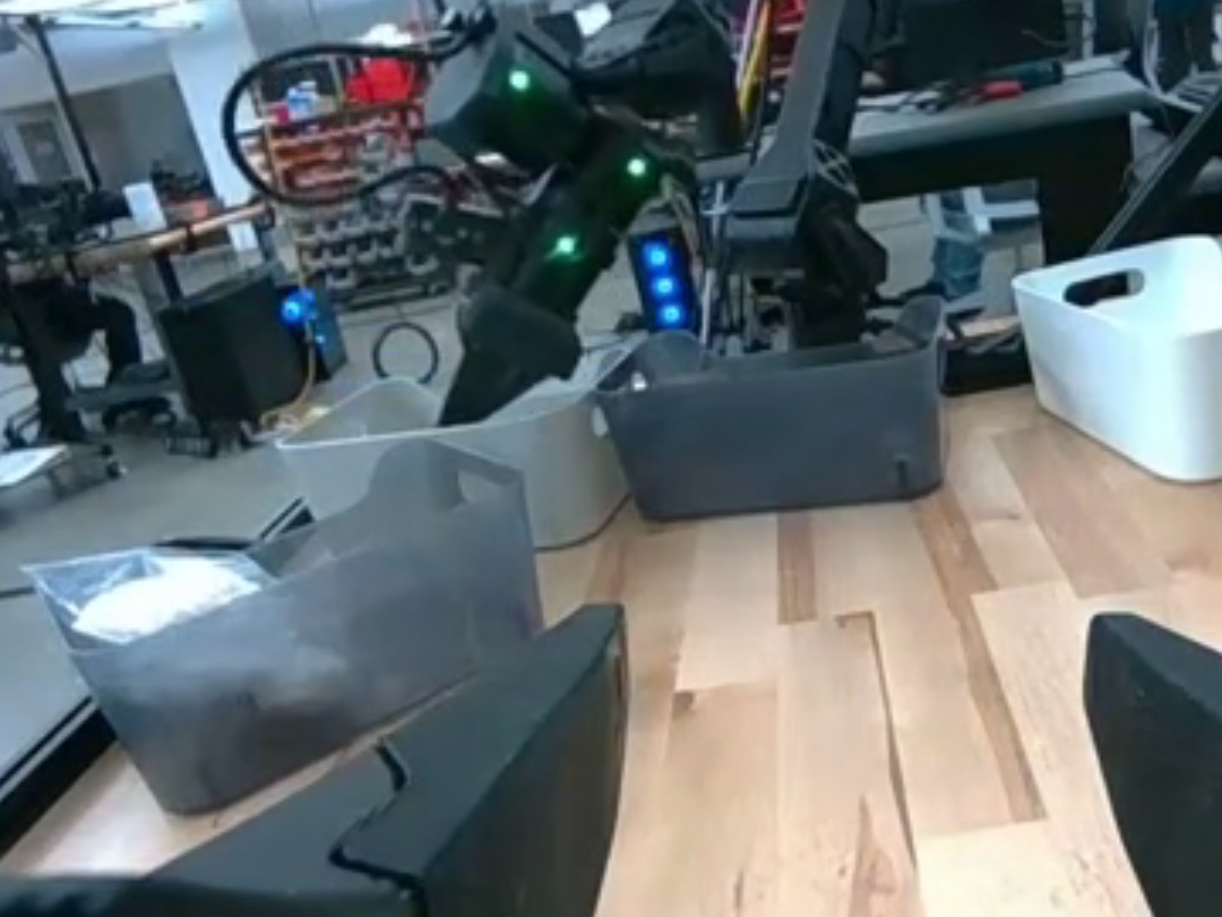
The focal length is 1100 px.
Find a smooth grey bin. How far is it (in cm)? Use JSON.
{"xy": [398, 602], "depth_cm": 42.0}
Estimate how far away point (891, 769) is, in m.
0.323
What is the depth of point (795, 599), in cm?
41.1
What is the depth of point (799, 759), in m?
0.332
